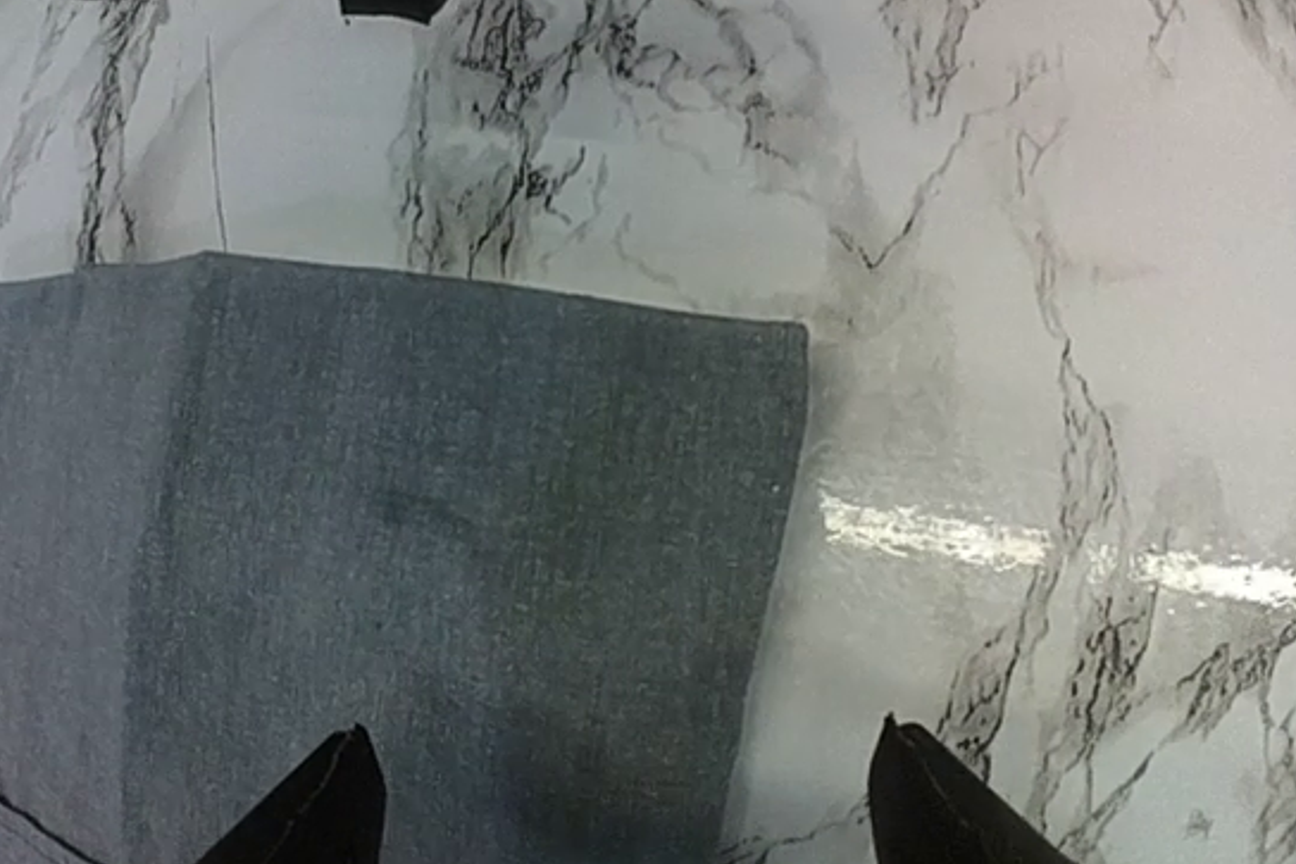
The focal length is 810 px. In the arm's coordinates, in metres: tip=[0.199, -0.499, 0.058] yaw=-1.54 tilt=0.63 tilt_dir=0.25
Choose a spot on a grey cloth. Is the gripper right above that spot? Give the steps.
Grey cloth: at (239, 508)
Where the gripper would land: (651, 724)
Offset right in the picture ≈ -0.071 m
Offset up in the picture ≈ 0.034 m
Picture right, in the arm's axes = (cos(yaw), sin(yaw)) = (cos(-1.54), sin(-1.54)) = (0.031, -1.000)
Picture up, in the arm's axes = (-sin(yaw), cos(yaw)) = (1.000, 0.031)
Move = offset right * picture right + offset up * picture up = -0.071 * (0.031, -1.000) + 0.034 * (1.000, 0.031) = (0.032, 0.072) m
Target = tip + move = (0.199, -0.499) + (0.032, 0.072) = (0.231, -0.427) m
Length of the move = sqrt(0.032^2 + 0.072^2) = 0.079 m
Lined up (within 0.02 m)? 0.079 >= 0.02, so no
